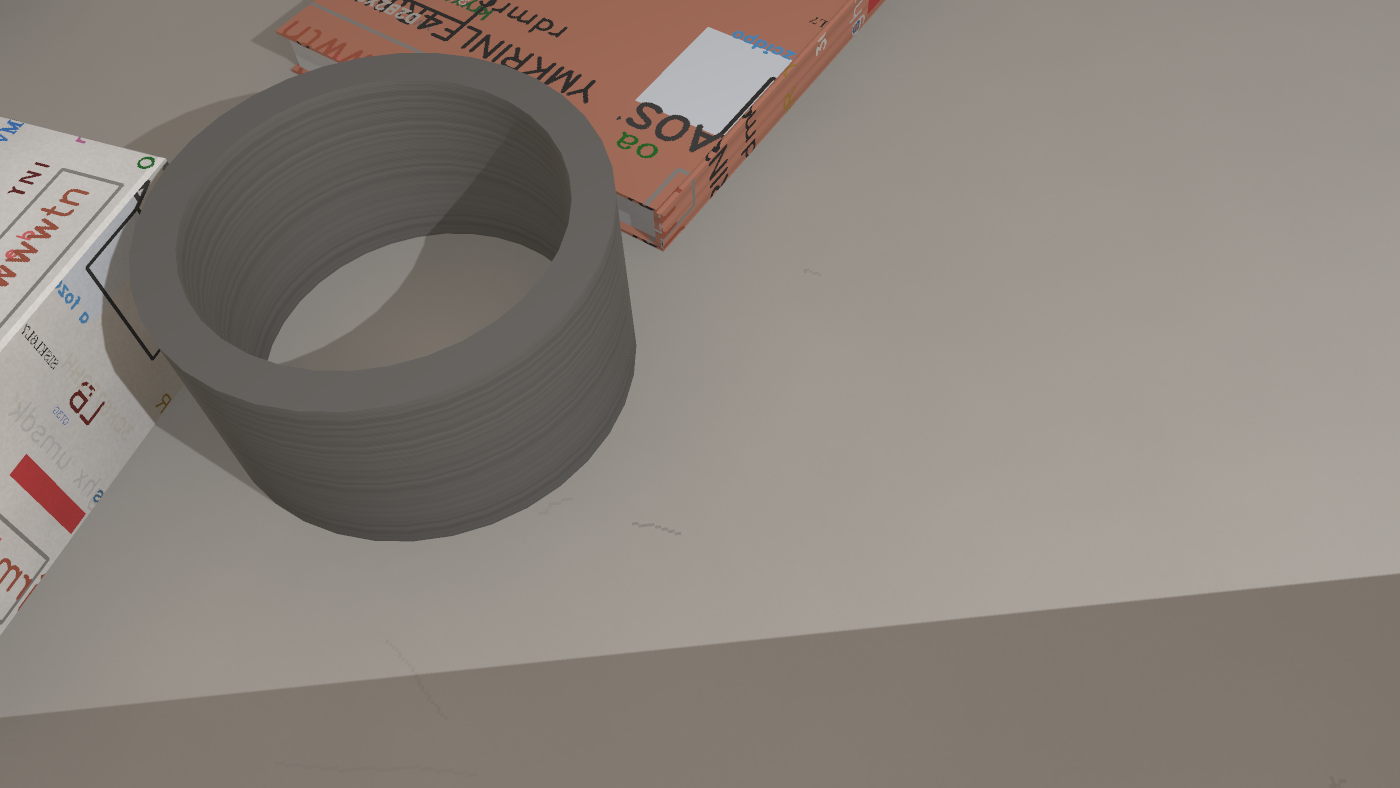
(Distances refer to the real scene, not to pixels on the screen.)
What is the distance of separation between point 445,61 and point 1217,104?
0.20m

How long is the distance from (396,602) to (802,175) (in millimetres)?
143

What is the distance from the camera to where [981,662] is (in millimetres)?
218

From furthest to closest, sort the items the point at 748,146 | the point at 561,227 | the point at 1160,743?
the point at 748,146
the point at 561,227
the point at 1160,743

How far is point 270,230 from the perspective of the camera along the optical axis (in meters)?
0.26

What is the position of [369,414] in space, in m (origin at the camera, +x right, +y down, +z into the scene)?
(-0.057, 0.004, 0.199)

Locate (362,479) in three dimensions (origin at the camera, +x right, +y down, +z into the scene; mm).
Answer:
(-63, 16, 216)

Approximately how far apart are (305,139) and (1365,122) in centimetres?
25.9

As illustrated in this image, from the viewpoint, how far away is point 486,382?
0.665 feet

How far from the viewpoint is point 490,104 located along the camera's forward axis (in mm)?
244

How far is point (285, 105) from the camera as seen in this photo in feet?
0.79

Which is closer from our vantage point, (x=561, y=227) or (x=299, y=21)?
(x=561, y=227)

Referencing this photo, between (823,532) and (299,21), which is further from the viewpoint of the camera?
(299,21)

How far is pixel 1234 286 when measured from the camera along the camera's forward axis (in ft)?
0.87

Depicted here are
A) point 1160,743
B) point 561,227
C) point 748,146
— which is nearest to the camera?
point 1160,743

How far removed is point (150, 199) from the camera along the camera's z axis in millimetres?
227

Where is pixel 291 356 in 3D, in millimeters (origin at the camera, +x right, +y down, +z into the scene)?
(-94, -9, 265)

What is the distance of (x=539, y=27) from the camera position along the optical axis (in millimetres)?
306

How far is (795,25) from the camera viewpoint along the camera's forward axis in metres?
0.30

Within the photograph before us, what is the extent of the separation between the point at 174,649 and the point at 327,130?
11.2 cm

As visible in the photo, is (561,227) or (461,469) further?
(561,227)

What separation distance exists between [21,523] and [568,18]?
0.18 meters

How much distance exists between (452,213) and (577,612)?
107 millimetres
